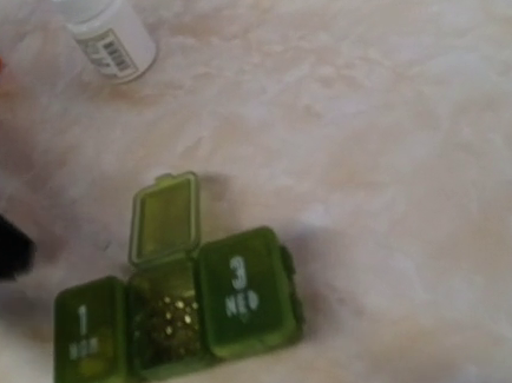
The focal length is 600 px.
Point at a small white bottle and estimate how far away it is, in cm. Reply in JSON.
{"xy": [104, 19], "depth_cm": 27.9}
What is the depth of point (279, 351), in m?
0.203
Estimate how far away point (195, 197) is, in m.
0.231
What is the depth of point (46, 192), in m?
0.287
